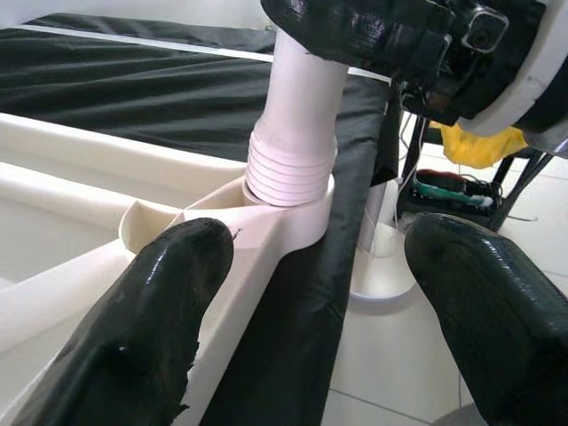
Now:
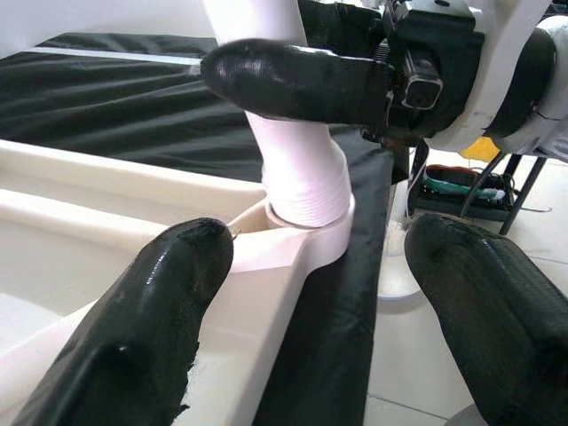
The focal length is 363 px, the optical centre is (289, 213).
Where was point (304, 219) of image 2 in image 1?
[281, 198]
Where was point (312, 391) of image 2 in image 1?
[275, 371]
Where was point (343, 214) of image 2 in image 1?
[320, 194]
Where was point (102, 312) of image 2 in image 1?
on the gripper
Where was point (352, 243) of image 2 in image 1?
[329, 228]
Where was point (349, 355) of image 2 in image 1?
[316, 337]
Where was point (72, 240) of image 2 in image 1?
[36, 209]
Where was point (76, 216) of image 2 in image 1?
[43, 186]
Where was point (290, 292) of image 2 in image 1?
[259, 270]
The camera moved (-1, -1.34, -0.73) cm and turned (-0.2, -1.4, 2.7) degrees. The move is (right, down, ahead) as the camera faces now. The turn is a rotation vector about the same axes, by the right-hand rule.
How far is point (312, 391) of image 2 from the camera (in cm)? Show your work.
In image 1: (275, 371)
Lens distortion: small
Corrected for the turn = (275, 371) rotated by (0.2, 1.4, -2.7) degrees = (291, 370)
Shift in x = 291 − 312 = -21 px
Pixels from centre = 291 − 289 = 2 px
Depth = (focal length × move right − pixels from centre × move ahead) / shift = (363 × (-1) − 2 × (-0.73)) / (-21) = (-363 − (-1.46)) / (-21) = -361.54 / (-21) = 17.2 cm
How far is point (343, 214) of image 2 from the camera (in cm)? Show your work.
In image 1: (320, 194)
Lens distortion: small
Corrected for the turn = (320, 194) rotated by (0.2, 1.4, -2.7) degrees = (328, 191)
Shift in y = 191 − 214 = -23 px
Pixels from centre = 191 − 213 = -22 px
Depth = (focal length × move down − pixels from centre × move ahead) / shift = (363 × (-1.34) − (-22) × (-0.73)) / (-23) = (-486.42 − 16.06) / (-23) = -502.48 / (-23) = 21.8 cm
